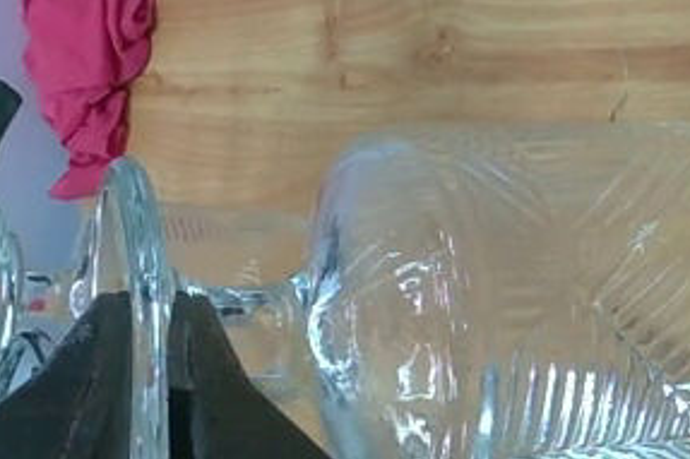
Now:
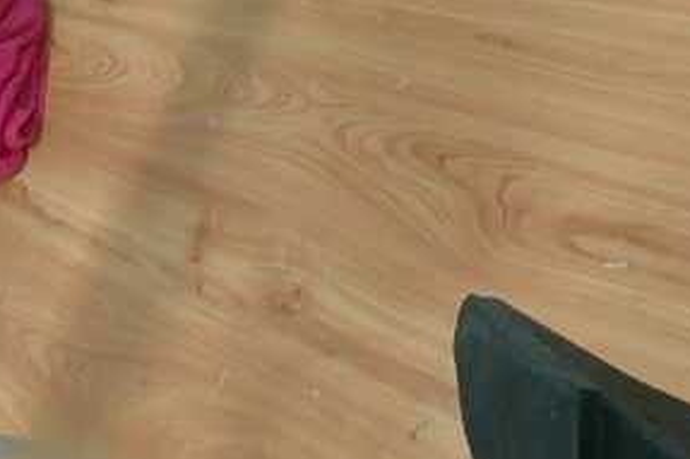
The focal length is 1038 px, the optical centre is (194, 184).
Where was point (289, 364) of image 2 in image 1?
[455, 112]
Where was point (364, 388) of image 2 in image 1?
[542, 98]
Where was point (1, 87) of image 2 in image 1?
out of view
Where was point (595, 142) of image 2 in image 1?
out of view
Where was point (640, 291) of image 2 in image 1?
out of view
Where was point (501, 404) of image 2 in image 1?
on the gripper
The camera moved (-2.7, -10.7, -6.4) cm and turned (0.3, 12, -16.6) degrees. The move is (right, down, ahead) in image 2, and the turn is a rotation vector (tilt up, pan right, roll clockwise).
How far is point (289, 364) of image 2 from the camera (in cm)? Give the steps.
Match in image 1: (455, 112)
Lens distortion: small
Without the rotation = (455, 112) rotated by (-0.3, -12, 16.6) degrees = (244, 164)
Shift in y = 164 - 364 = -200 px
Pixels from centre = 164 - 184 = -20 px
Depth = (focal length · move down - pixels from centre · move ahead) / shift = (1038 · (-10.7) - (-20) · (-6.4)) / (-200) = (-11106.6 - 128) / (-200) = -11234.6 / (-200) = 56.2 cm
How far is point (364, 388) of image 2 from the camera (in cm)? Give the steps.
Match in image 1: (542, 98)
Lens distortion: small
Without the rotation = (542, 98) rotated by (-0.3, -12, 16.6) degrees = (324, 175)
Shift in y = 175 - 388 = -213 px
Pixels from centre = 175 - 184 = -9 px
Depth = (focal length · move down - pixels from centre · move ahead) / shift = (1038 · (-10.7) - (-9) · (-6.4)) / (-213) = (-11106.6 - 57.6) / (-213) = -11164.2 / (-213) = 52.4 cm
